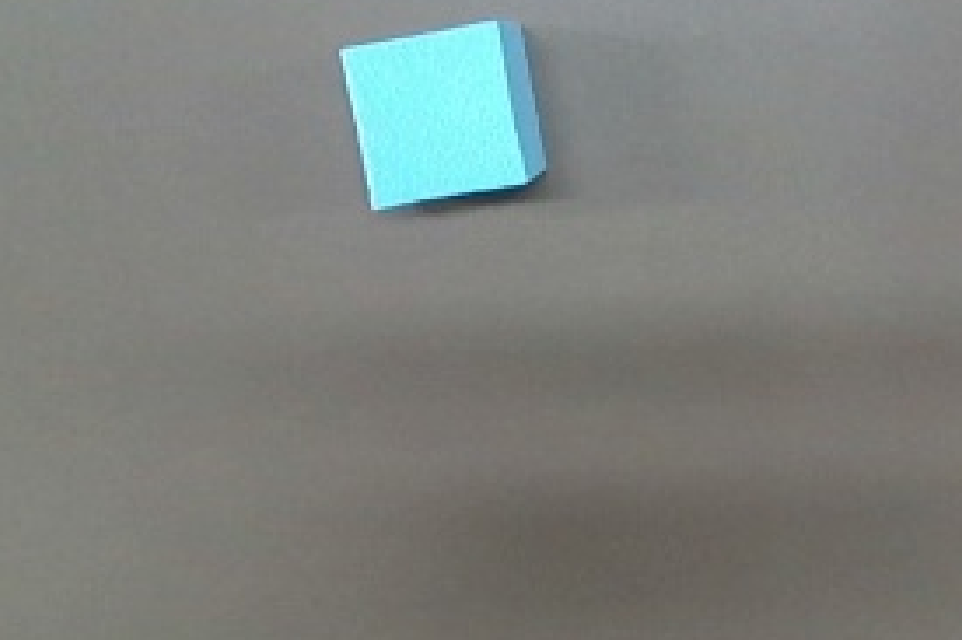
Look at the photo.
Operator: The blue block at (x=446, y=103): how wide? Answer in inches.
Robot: 2.6 inches.
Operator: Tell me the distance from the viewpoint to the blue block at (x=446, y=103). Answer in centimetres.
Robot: 49.4 centimetres.
